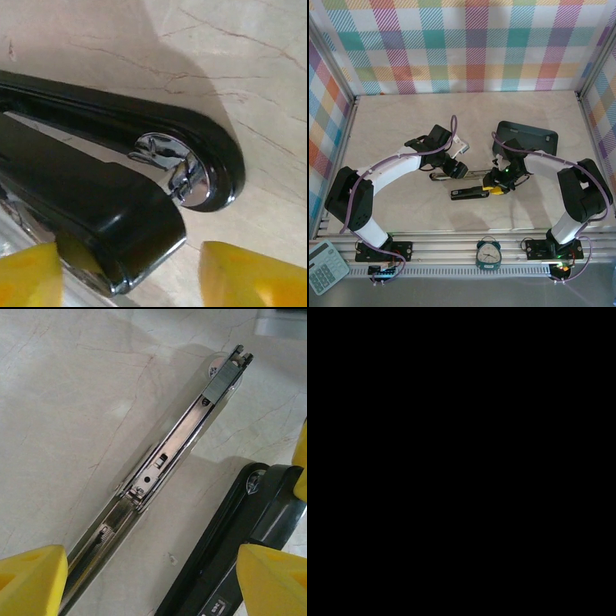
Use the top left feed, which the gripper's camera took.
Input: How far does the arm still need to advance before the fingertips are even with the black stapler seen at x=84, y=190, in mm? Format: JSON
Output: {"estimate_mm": 8}
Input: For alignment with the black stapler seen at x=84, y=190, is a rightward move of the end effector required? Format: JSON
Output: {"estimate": false}
